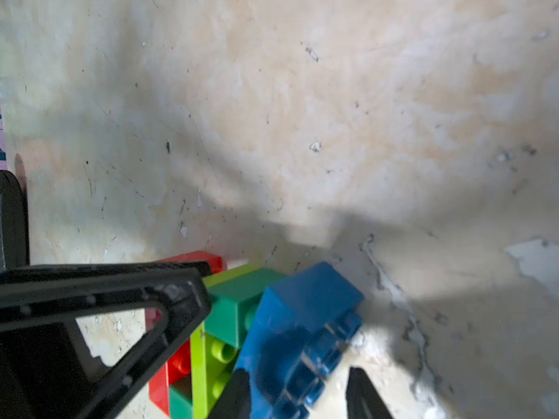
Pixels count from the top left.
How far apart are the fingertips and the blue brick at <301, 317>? Approximately 22 millimeters.
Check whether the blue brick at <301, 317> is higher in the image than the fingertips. Yes.
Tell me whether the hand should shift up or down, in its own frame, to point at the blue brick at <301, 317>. Up.
